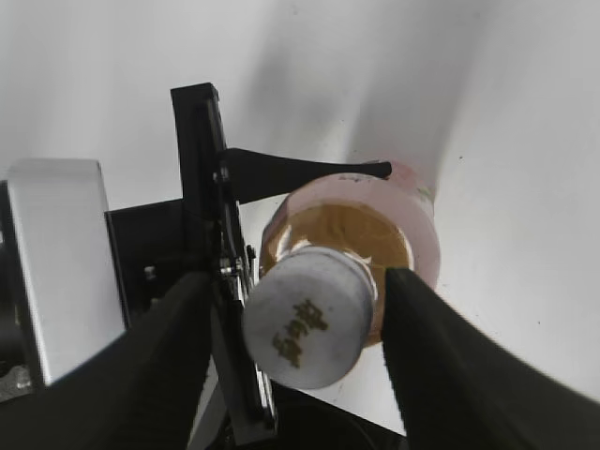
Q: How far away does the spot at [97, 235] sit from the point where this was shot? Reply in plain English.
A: Its depth is about 12.8 cm.
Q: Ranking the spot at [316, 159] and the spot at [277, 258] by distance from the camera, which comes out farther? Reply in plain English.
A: Probably the spot at [316, 159].
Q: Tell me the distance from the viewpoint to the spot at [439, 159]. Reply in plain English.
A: Estimated at 30.6 cm.
